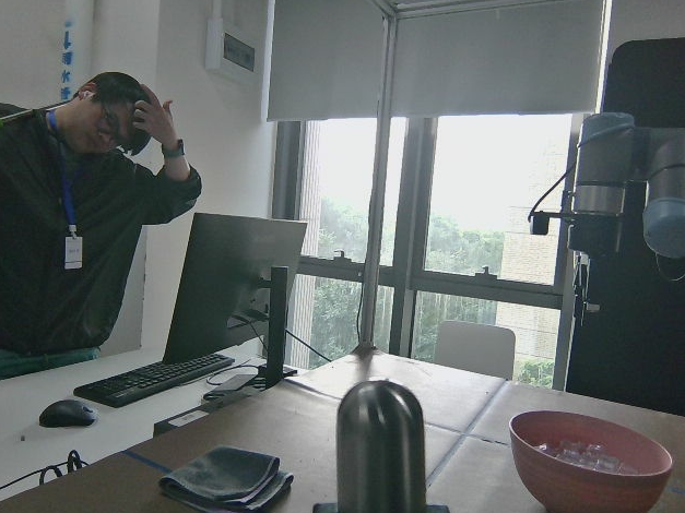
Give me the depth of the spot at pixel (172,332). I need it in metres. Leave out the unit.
1.025

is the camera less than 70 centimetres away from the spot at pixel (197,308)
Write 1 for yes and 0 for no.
0

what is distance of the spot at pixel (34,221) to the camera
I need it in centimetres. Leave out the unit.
125.8

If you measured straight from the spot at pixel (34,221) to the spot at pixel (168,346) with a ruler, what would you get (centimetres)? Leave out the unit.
54.3

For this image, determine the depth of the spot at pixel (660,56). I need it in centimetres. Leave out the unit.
196.1

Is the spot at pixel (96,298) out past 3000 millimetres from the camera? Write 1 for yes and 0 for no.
0

